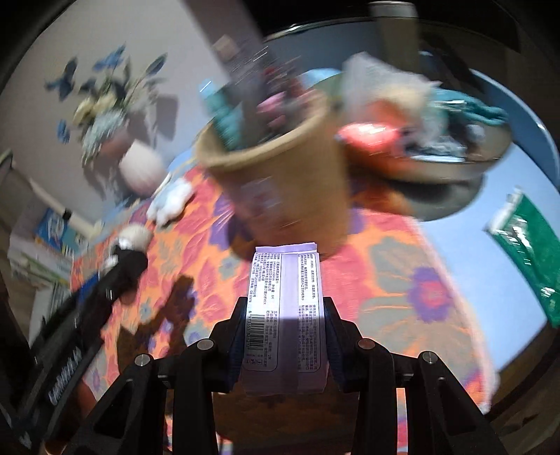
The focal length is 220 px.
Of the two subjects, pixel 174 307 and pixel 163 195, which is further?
pixel 163 195

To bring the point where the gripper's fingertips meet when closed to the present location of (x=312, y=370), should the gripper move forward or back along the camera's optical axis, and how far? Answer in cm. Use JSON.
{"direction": "back", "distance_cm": 4.0}

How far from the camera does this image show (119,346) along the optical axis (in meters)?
0.232

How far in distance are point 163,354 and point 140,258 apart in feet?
0.476

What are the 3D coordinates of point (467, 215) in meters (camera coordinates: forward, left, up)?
(0.158, -0.188, 0.033)

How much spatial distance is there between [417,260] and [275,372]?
5.51 inches

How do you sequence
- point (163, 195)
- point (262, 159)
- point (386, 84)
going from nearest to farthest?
point (262, 159) < point (386, 84) < point (163, 195)

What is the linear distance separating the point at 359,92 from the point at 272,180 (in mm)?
126

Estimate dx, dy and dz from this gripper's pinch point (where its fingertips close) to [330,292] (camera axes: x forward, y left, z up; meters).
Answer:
(0.042, -0.038, 0.000)

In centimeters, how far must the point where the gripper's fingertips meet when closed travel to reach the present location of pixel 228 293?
9.6

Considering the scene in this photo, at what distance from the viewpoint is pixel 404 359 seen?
7.0 cm

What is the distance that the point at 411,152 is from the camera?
0.156 meters

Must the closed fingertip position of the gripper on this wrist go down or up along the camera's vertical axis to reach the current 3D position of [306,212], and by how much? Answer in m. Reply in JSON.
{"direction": "up", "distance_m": 0.059}

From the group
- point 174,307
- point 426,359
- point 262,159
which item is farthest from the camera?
point 174,307

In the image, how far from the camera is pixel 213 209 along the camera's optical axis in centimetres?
28.1

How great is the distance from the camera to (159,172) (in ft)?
1.225

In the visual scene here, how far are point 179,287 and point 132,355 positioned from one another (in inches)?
5.08

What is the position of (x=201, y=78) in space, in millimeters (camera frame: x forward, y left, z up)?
(335, 177, 366)

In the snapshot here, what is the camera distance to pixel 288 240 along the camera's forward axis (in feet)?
0.526

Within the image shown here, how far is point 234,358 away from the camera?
0.079 metres

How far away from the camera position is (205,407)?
49 mm

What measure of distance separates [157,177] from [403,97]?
0.434 m

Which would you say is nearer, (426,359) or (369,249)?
(426,359)

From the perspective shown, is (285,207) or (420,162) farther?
(420,162)

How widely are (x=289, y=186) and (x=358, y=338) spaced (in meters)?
0.085

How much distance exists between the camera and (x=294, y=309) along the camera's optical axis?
10.5cm

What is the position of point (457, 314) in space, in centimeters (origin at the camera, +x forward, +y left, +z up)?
(11.9, -13.4, -5.1)
